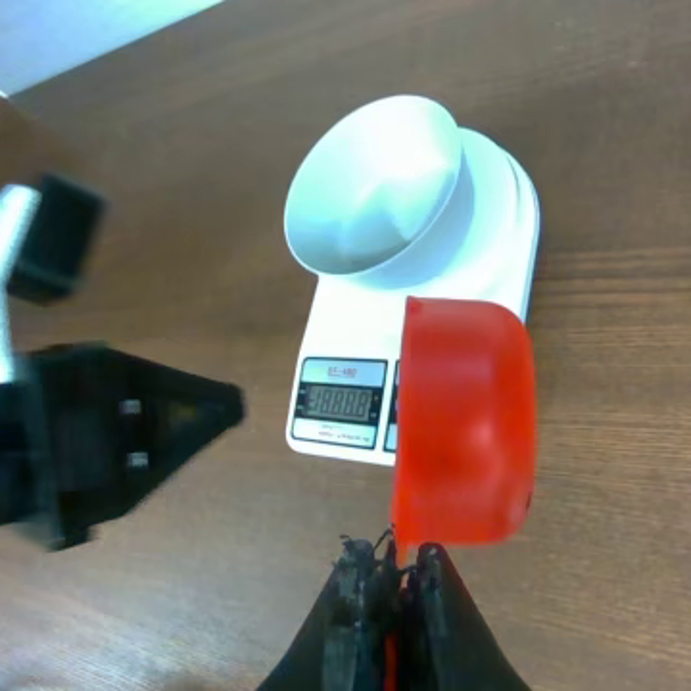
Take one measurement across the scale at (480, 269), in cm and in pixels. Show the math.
Real size ≈ 22.5 cm
Edges: (290, 444), (529, 181)
Size in the image = √((529 − 290)² + (444 − 181)²) = 355 px
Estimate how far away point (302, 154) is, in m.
0.542
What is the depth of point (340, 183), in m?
0.408
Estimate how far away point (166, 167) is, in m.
0.646
